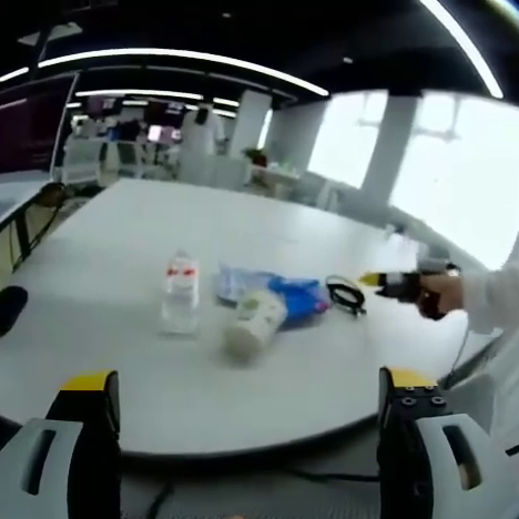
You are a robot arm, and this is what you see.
(1) A cursor meant for the white cup was placed on the white bottle @ [179, 321] by mistake. Which direction, as seen in this photo, corrects it: left or right?
Options: right | left
Solution: right
(2) If a divider were set up midway between the white cup and the white bottle @ [179, 321], which compartment would the white cup end up in, from the camera's view: right or left?
Options: left | right
Solution: right
